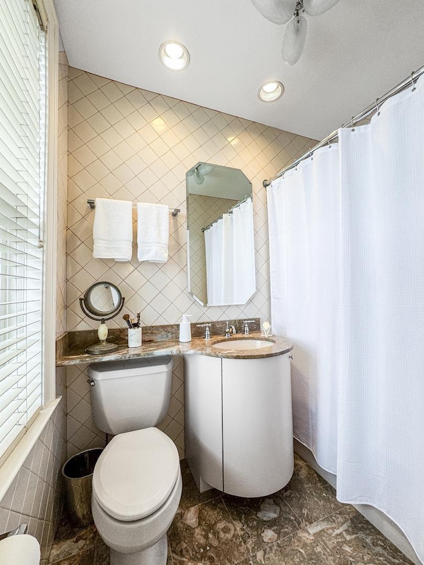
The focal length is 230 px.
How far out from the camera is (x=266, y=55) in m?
1.38

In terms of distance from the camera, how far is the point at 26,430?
2.62ft

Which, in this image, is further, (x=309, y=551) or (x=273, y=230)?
(x=273, y=230)

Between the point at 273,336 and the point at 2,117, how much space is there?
1.67m

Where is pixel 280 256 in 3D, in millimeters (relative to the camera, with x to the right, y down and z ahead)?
(522, -202, 1785)

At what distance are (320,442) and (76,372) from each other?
1.49m

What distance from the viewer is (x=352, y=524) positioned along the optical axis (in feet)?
3.79

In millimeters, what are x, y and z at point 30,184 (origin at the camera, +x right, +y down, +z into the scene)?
(-684, -369, 882)

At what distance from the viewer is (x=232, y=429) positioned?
1.21 meters

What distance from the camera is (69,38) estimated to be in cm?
128

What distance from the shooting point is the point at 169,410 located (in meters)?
1.58

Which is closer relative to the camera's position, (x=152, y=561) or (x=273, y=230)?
(x=152, y=561)

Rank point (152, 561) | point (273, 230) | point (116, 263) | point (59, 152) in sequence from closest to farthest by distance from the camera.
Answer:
1. point (152, 561)
2. point (59, 152)
3. point (116, 263)
4. point (273, 230)

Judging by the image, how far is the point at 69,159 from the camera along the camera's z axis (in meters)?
1.43

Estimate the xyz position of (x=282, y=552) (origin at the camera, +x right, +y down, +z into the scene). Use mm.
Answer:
(315, 1202, 1046)

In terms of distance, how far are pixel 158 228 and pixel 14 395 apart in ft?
3.51

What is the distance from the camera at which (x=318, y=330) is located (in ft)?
4.67

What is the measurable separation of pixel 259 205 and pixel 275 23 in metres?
1.03

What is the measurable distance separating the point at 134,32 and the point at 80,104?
513 mm

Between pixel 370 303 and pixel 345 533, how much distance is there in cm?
110

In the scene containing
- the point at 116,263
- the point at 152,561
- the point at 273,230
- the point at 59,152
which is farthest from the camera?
the point at 273,230

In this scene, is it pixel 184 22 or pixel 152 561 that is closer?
pixel 152 561

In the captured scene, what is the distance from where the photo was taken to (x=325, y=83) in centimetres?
159
